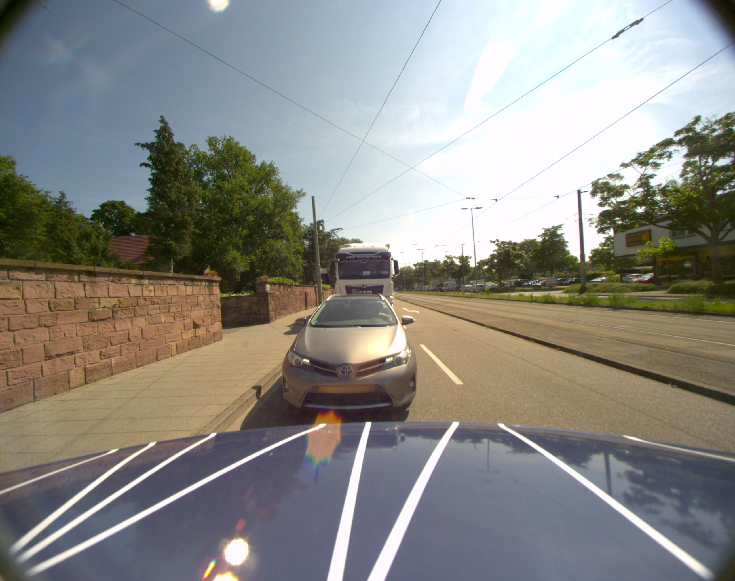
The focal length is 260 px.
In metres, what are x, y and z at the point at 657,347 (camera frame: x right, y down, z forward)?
(6.61, 1.23, 5.91)

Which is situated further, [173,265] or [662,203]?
[662,203]

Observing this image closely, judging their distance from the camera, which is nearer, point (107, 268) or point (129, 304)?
point (129, 304)

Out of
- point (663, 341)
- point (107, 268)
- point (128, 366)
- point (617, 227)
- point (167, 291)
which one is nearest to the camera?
point (128, 366)

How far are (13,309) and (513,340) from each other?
10.2 m

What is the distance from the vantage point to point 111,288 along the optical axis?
187 inches

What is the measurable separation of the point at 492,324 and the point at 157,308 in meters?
10.8

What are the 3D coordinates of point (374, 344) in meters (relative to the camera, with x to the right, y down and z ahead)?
(0.07, 0.72, 3.66)

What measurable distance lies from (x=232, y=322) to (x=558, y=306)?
58.8ft

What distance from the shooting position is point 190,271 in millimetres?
28878

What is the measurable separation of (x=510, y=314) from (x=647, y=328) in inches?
218

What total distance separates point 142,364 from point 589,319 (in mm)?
14252

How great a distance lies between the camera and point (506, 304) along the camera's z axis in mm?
18859

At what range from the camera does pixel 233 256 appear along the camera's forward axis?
23.4 m

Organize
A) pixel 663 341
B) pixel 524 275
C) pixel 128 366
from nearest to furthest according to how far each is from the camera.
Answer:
pixel 128 366, pixel 663 341, pixel 524 275

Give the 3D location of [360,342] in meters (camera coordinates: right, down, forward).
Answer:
(-0.11, 0.67, 3.49)

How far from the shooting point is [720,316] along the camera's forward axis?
830 centimetres

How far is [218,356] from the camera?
6598mm

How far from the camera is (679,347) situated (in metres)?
5.73

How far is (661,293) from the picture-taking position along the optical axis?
748 inches

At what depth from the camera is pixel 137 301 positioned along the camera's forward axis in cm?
524

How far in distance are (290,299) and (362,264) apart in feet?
24.4

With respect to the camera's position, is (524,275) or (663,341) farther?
(524,275)
